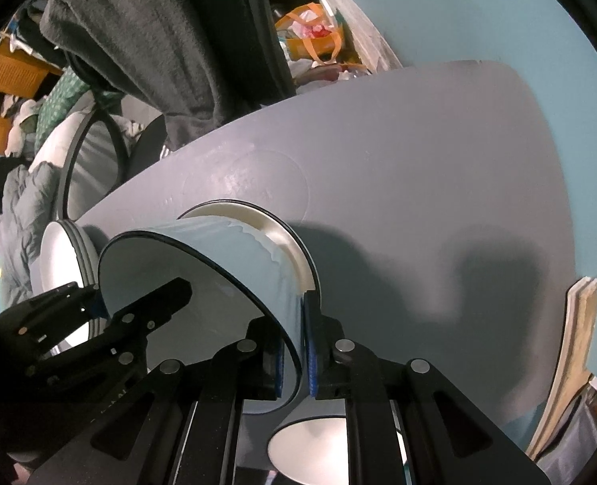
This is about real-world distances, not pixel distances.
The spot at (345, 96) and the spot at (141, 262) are 18 centimeters apart.
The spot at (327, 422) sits 17 centimeters from the camera.
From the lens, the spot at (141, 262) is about 12 centimeters away.
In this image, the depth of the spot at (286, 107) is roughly 17 centimeters.
